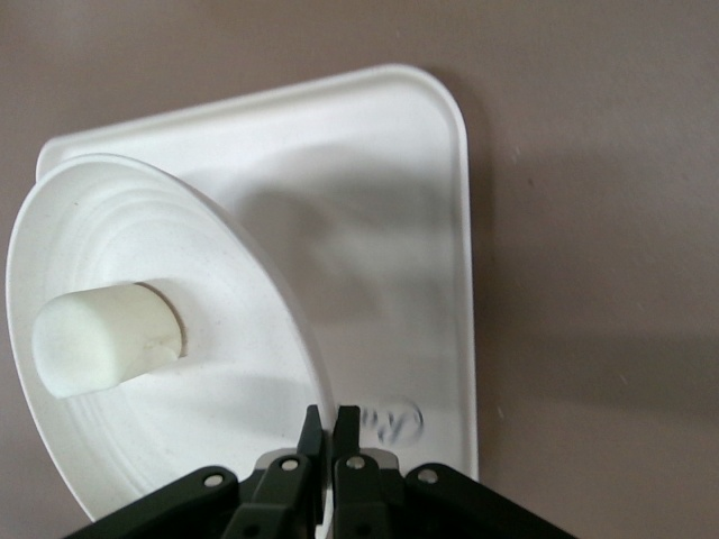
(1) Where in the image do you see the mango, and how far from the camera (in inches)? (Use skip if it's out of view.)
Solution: skip
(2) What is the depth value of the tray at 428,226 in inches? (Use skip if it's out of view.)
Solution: Maybe 7.8 inches.
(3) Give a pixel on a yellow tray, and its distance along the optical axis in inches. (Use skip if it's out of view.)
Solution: skip
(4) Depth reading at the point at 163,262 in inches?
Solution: Its depth is about 7.2 inches.
